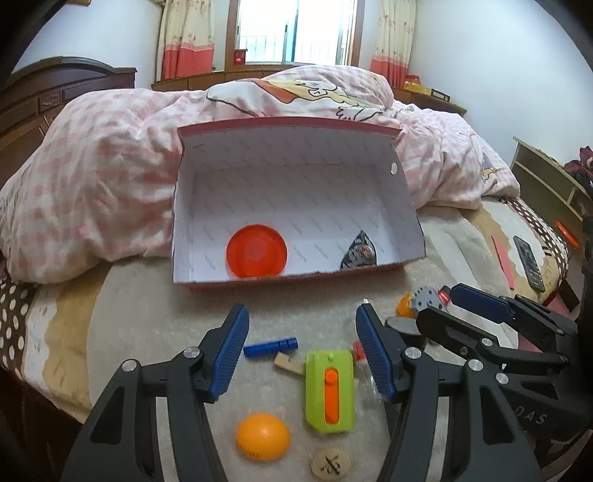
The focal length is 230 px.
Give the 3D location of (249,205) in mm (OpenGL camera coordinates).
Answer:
(-65, 54, -280)

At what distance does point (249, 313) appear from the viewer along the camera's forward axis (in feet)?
0.739

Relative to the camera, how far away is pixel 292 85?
307 mm

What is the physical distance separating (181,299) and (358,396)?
209 mm

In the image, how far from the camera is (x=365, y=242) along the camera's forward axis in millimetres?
252

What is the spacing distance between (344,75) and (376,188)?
0.434m

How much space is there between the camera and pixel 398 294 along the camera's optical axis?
255 millimetres

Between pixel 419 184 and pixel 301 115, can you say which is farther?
pixel 419 184

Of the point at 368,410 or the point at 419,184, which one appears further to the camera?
the point at 419,184

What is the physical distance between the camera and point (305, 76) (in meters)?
0.461

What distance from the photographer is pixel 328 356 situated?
167mm

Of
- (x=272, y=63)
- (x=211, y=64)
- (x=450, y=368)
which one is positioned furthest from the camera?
(x=272, y=63)

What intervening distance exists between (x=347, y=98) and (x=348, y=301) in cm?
34.5

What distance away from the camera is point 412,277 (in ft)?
0.911

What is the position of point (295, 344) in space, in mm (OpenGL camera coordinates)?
(-5, -86, -192)

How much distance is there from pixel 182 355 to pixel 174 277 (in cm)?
14.6

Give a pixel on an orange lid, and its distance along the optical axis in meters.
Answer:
(257, 251), 0.240 meters

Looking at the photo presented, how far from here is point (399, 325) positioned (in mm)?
197
